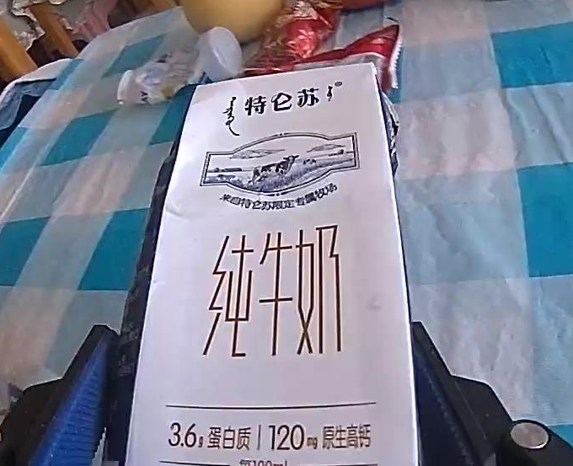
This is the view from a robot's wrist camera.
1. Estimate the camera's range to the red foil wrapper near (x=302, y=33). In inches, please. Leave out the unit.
12.6
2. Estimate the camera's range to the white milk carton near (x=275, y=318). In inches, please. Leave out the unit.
4.0
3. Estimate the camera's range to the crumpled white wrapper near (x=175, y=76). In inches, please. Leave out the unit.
13.6
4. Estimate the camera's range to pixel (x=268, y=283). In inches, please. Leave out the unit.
4.1
